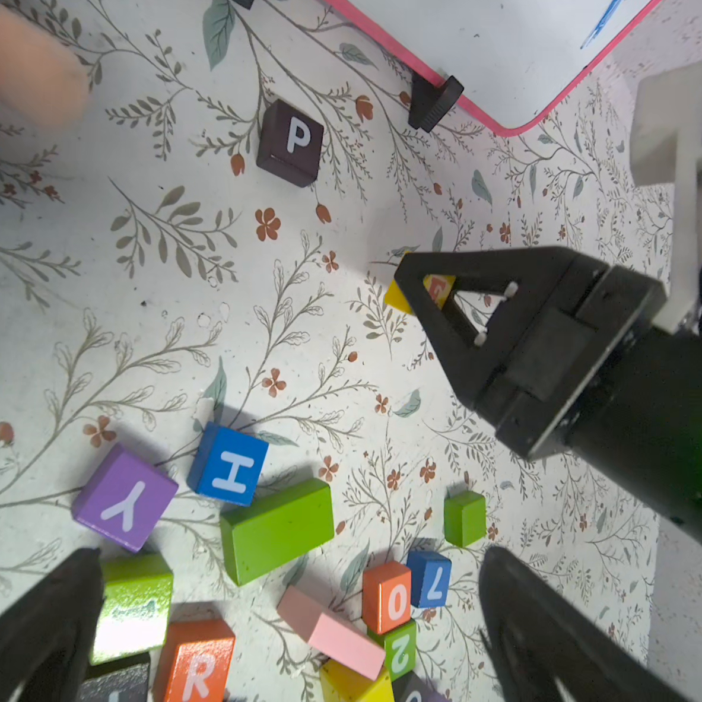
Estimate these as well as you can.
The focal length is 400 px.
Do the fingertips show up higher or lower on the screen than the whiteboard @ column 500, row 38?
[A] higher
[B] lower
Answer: [B]
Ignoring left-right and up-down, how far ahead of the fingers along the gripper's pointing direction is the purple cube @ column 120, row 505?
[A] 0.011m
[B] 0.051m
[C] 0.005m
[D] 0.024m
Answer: [B]
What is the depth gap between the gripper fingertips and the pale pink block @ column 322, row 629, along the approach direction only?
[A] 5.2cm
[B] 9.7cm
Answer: [A]
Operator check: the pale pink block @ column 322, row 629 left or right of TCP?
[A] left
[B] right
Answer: [B]
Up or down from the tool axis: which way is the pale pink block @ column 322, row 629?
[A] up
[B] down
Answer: [B]
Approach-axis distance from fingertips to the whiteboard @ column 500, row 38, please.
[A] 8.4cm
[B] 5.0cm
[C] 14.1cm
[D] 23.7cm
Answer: [D]
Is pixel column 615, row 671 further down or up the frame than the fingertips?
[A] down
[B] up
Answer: [A]
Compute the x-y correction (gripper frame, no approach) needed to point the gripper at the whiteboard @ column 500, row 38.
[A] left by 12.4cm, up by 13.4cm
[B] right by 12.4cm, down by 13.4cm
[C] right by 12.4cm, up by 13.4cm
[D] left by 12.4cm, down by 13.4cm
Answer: [C]
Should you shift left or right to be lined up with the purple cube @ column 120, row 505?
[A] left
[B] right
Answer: [A]
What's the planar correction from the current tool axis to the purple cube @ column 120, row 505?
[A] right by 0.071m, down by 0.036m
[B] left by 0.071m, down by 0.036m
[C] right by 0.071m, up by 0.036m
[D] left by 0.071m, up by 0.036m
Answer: [B]
